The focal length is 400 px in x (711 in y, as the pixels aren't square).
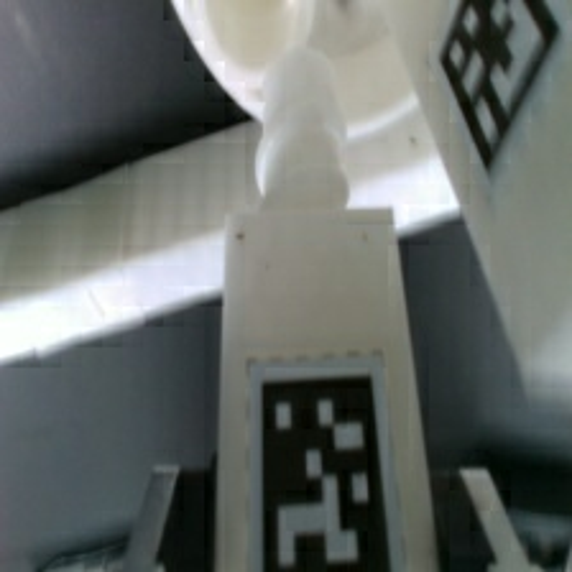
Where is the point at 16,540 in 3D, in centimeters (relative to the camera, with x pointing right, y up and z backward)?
(-24.6, -13.1, -36.2)

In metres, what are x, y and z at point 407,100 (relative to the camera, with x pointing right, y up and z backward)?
(0.036, 0.031, -0.125)

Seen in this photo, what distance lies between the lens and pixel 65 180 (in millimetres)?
170

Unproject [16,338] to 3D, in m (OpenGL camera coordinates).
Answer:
(-0.111, -0.013, -0.165)

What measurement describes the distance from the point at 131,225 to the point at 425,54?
0.368ft

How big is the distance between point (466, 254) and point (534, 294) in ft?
0.53

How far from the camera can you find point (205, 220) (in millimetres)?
148

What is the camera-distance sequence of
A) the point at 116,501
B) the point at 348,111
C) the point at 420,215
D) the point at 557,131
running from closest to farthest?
the point at 557,131
the point at 348,111
the point at 420,215
the point at 116,501

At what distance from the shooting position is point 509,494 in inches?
14.03

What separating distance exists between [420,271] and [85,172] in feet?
0.55

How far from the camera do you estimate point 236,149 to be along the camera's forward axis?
15.7 centimetres

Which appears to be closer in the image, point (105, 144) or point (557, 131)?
point (557, 131)

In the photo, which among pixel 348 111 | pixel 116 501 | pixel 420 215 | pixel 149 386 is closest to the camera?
pixel 348 111

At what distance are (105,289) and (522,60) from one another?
0.465 ft

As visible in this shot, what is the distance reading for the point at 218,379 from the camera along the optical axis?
261 mm

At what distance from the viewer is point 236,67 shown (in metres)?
0.12

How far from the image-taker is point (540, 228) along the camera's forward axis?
6.7 centimetres

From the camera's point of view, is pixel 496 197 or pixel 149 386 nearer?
pixel 496 197

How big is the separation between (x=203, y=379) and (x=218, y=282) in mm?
109

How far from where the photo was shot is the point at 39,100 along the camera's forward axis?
15.1cm

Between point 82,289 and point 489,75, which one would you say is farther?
point 82,289

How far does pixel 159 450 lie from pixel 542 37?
29.0 cm

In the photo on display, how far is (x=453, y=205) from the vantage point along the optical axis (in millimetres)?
151
